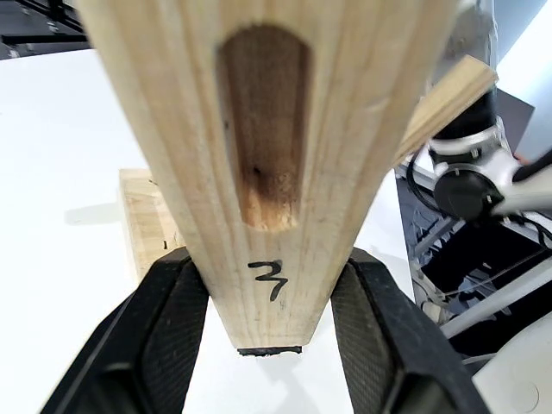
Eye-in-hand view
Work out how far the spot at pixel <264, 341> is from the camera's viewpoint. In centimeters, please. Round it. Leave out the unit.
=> 11
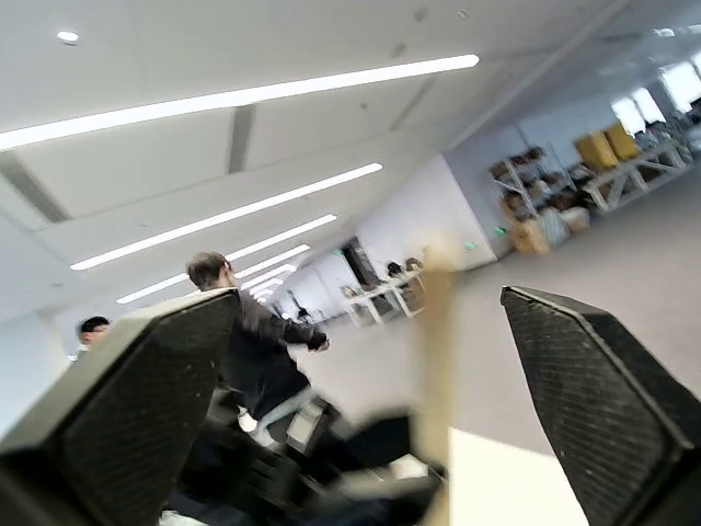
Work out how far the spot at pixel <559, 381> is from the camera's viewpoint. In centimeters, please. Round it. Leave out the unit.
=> 7
